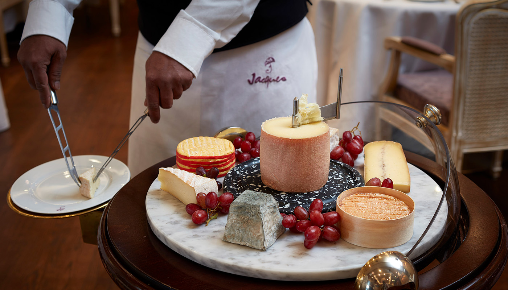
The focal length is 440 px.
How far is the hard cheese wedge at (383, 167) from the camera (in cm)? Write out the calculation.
Edges: (393, 141), (393, 188)
Actual span ≈ 9.7 cm
Span in the image = 188 - 141 = 47 px
Distance from the camera = focal length × actual span / span in the image = 440 × 9.7 / 47 = 90.8 cm
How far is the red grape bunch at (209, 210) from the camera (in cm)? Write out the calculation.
Edges: (191, 219), (233, 195)
Actual span ≈ 8.2 cm
Span in the image = √((233 - 191)² + (219 - 195)²) = 48 px
Distance from the camera = focal length × actual span / span in the image = 440 × 8.2 / 48 = 75.2 cm
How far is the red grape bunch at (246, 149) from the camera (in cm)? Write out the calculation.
Edges: (235, 151), (260, 143)
Actual span ≈ 6.1 cm
Span in the image = √((260 - 235)² + (151 - 143)²) = 26 px
Distance from the camera = focal length × actual span / span in the image = 440 × 6.1 / 26 = 103.2 cm
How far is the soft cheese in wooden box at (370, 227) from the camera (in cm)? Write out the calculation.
Edges: (336, 210), (414, 210)
Actual span ≈ 11.6 cm
Span in the image = 414 - 336 = 78 px
Distance from the camera = focal length × actual span / span in the image = 440 × 11.6 / 78 = 65.4 cm
